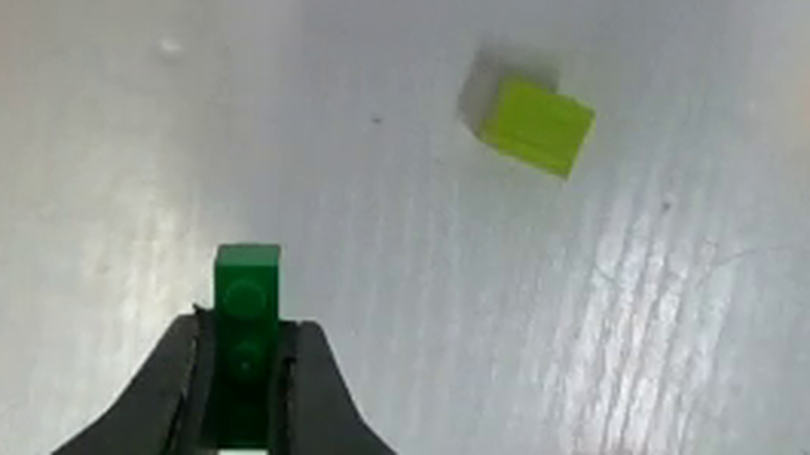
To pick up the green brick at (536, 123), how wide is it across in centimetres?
1.6 centimeters.
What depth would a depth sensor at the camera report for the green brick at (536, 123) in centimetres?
20.7 centimeters.
